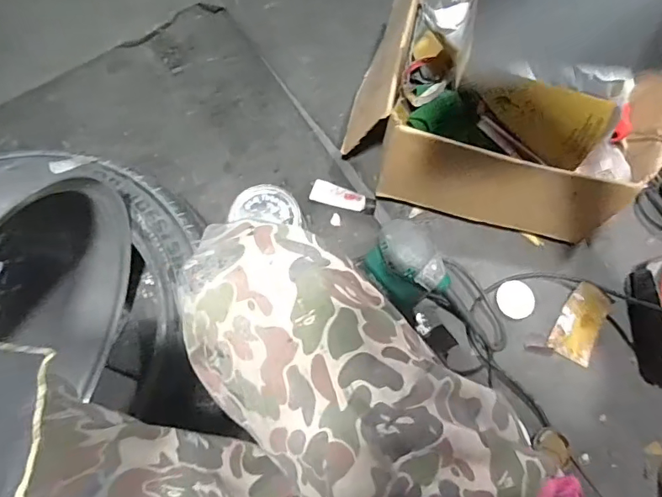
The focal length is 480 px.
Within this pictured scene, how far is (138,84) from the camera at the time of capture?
2.768 ft

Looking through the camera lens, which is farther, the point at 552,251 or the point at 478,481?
the point at 552,251

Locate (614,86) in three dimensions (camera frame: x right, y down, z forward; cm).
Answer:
(32.8, -18.8, 53.2)

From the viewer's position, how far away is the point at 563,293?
2.557 ft

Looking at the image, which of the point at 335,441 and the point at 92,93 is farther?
the point at 92,93

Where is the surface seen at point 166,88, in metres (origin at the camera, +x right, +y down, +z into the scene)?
(-0.294, -0.289, 0.850)

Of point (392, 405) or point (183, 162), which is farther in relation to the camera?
point (183, 162)

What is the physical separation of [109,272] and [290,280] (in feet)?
1.382

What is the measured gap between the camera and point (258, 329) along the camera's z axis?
0.344 m

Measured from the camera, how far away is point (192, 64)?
33.90 inches

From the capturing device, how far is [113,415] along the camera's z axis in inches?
16.98

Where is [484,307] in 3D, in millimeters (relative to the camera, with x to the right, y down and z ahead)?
(244, 91, 776)

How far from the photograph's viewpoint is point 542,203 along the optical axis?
2.208ft

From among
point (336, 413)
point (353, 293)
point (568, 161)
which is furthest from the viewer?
point (568, 161)

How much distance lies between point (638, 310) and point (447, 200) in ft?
1.088

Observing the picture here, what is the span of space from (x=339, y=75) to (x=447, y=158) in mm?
307

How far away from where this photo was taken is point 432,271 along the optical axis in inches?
25.84

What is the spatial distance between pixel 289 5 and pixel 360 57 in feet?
0.668

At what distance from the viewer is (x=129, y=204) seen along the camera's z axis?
25.84 inches

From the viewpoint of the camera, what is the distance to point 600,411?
2.437ft

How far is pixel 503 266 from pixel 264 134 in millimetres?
467

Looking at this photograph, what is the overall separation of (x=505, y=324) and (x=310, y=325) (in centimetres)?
51.2

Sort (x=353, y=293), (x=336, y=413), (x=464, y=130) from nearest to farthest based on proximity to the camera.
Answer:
(x=336, y=413)
(x=353, y=293)
(x=464, y=130)
